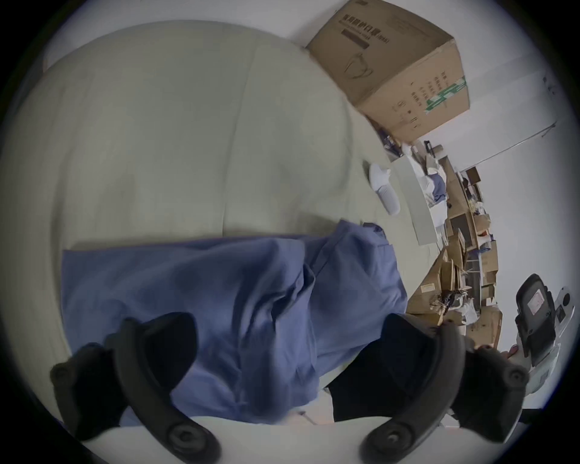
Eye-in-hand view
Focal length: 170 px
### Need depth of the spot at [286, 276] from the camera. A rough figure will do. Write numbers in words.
One hundred forty-eight millimetres

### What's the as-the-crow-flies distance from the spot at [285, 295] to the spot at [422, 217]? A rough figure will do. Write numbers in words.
Four hundred eighty-three millimetres

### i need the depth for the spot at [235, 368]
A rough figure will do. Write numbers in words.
One hundred eighteen millimetres

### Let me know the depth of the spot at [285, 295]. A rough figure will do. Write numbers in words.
One hundred forty-six millimetres

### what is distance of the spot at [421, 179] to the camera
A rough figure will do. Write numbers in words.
Four hundred six millimetres

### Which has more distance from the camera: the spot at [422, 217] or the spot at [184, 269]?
The spot at [422, 217]

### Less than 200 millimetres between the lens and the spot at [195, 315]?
Yes

